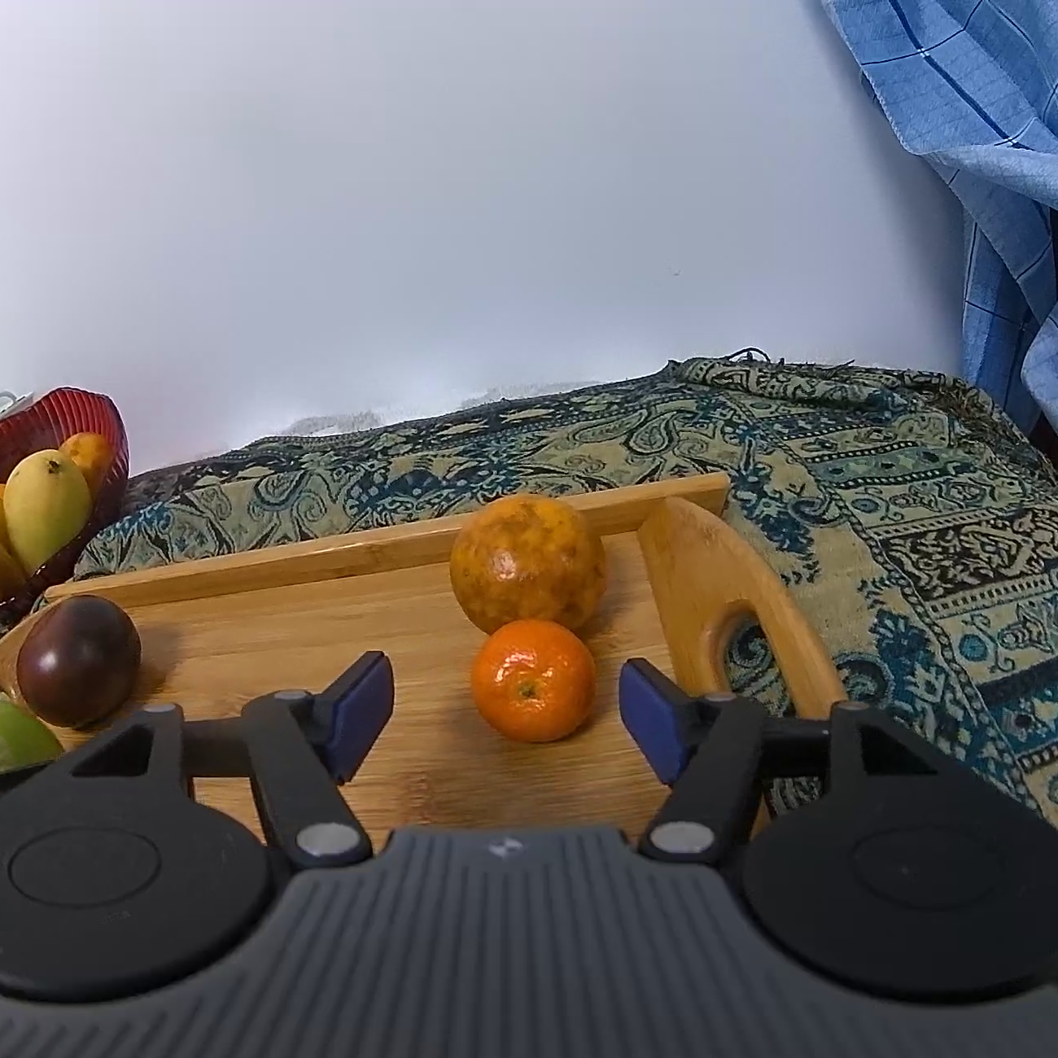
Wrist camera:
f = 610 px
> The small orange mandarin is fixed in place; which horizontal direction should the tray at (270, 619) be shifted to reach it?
Right.
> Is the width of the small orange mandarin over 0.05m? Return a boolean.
False
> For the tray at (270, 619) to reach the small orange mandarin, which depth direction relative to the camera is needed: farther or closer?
Closer.
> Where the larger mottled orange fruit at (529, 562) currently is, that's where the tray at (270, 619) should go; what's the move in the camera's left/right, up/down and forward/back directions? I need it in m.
Right: 0.111m / up: 0.031m / back: 0.065m.
